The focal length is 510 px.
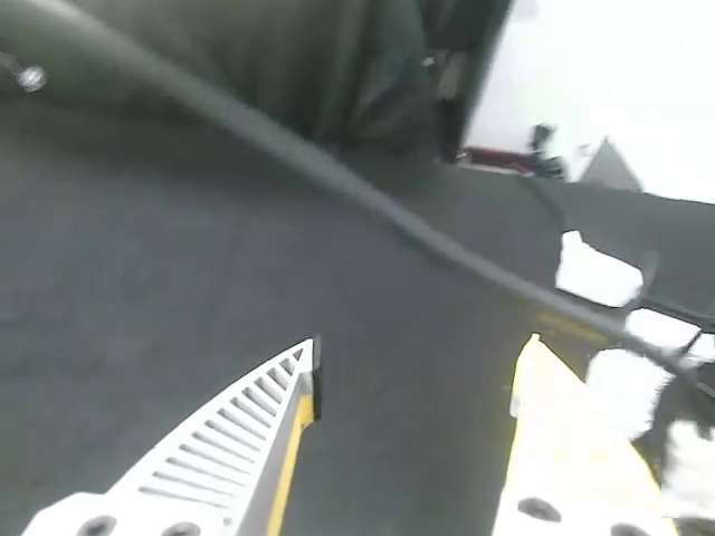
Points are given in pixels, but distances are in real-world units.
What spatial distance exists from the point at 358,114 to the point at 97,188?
0.228 m

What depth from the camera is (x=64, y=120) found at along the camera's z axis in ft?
1.460

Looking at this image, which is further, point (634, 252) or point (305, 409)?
point (634, 252)

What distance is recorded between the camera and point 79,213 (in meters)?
0.367

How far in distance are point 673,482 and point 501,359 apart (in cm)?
11.1

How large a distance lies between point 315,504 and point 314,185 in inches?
9.91

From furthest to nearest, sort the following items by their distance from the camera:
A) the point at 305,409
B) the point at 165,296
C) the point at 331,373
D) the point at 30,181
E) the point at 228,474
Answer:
1. the point at 30,181
2. the point at 165,296
3. the point at 331,373
4. the point at 305,409
5. the point at 228,474

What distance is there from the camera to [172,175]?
1.340 feet

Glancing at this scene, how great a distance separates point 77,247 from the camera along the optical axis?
344mm

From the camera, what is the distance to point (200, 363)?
11.56 inches

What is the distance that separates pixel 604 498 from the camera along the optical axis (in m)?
0.072

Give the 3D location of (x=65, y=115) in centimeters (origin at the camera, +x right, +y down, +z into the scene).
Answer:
(-24.7, -12.8, 44.9)

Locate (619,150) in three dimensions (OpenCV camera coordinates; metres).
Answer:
(0.610, -0.248, 1.137)

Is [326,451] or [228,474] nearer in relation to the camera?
[228,474]

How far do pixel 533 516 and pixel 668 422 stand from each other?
0.976ft

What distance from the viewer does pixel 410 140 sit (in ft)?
1.589

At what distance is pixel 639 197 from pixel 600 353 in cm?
21.0

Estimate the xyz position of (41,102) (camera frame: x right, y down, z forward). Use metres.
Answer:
(-0.274, -0.144, 0.459)

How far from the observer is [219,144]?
0.447m

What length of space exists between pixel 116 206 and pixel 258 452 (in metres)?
0.335

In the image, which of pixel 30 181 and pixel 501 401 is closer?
pixel 501 401

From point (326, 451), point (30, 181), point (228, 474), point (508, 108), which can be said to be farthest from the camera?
point (508, 108)

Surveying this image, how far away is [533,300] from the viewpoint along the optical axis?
0.362 meters
